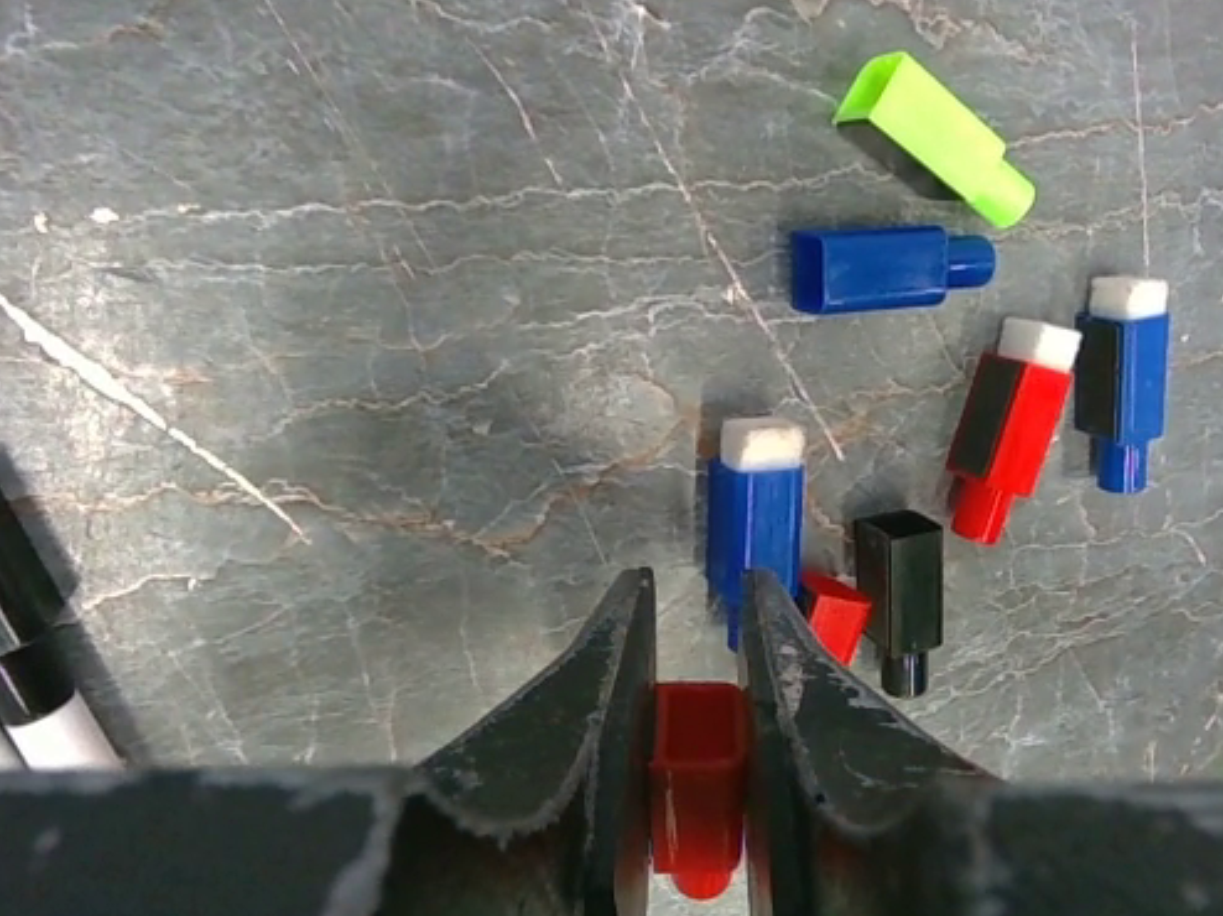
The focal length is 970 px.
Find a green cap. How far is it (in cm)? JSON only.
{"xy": [892, 95], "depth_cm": 14.5}
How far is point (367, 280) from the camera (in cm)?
13.7
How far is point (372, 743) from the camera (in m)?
0.15
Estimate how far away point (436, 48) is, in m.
0.13
